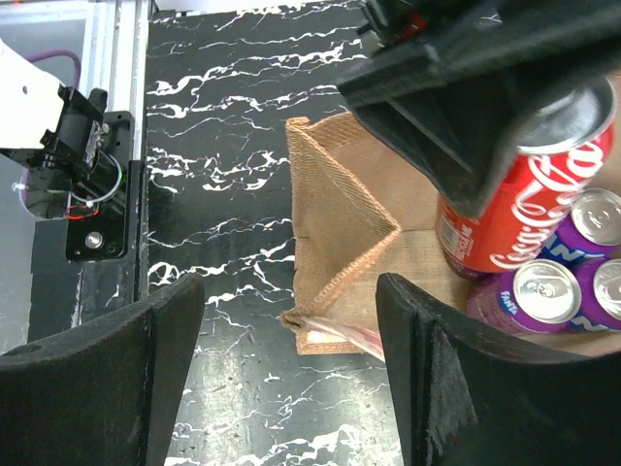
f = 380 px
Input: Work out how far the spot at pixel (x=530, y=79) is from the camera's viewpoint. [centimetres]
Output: 9.5 cm
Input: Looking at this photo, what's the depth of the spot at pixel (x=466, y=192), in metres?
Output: 0.160 m
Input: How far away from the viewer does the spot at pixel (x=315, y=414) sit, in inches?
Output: 15.6 in
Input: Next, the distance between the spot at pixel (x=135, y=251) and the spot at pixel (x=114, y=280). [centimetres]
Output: 3.9 cm
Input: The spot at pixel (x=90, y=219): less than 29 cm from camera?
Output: no
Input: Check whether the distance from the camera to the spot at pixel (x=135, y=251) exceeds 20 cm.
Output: yes
